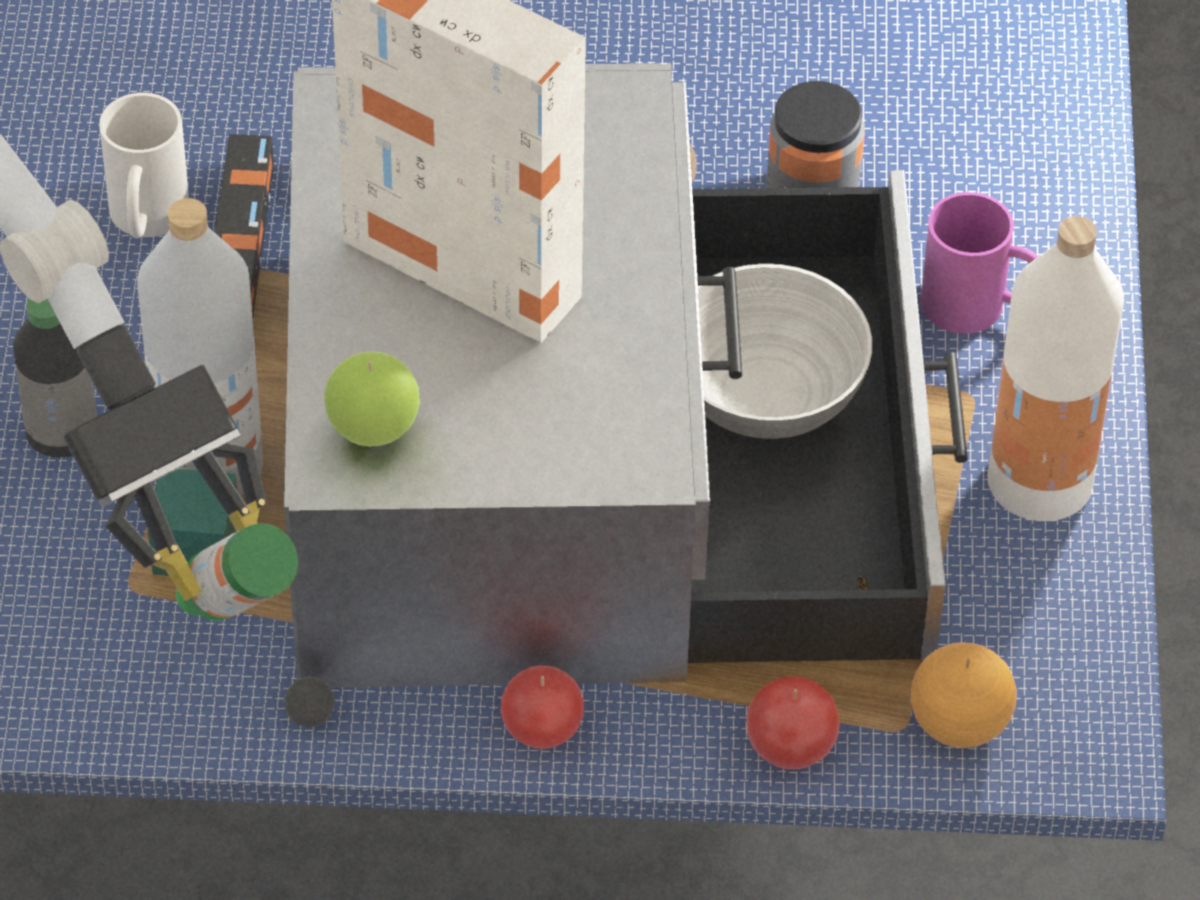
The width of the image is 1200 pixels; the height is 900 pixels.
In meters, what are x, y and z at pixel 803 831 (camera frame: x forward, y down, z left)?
(4.366, 0.387, -0.207)

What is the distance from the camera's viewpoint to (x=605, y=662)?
3413 mm

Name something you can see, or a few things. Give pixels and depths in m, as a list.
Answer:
- bottle (241,572): 3.078 m

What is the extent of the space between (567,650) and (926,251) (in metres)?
0.504

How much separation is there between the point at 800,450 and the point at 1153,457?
118.6 cm

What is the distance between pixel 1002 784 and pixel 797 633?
0.201 metres

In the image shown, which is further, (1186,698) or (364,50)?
(1186,698)

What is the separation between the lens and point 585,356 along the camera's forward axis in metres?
3.348

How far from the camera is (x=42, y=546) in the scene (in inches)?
138.37

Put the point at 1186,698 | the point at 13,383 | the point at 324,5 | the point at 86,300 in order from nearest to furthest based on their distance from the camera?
the point at 86,300 < the point at 13,383 < the point at 324,5 < the point at 1186,698

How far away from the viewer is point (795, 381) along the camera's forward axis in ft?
11.863

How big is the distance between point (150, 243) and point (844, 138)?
0.607 metres

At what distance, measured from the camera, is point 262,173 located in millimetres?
3721

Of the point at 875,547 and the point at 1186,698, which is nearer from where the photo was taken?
the point at 875,547

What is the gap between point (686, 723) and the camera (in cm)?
341.2

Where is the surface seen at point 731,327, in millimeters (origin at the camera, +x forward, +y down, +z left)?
(3440, -98, -105)

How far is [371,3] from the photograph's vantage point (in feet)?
10.436

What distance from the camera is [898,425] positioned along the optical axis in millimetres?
3516
